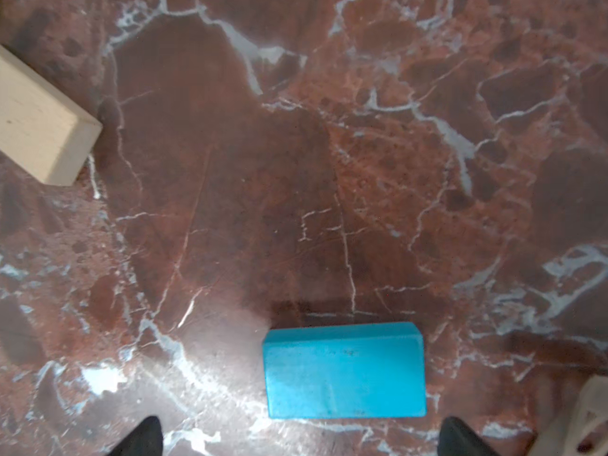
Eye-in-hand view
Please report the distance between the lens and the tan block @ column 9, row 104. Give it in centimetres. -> 12.2
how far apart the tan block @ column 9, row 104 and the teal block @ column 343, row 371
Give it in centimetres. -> 16.0
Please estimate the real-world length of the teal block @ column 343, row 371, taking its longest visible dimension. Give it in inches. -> 2.4
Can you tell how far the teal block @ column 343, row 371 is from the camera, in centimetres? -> 12.1
